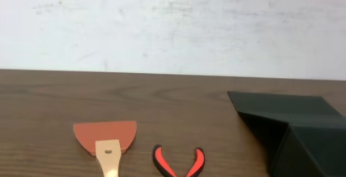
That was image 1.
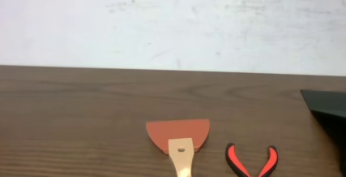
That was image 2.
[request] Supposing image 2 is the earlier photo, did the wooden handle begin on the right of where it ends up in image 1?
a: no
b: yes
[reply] b
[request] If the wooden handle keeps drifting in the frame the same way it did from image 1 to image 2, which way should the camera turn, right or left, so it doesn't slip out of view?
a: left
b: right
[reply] b
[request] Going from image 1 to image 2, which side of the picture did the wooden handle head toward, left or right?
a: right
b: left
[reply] a
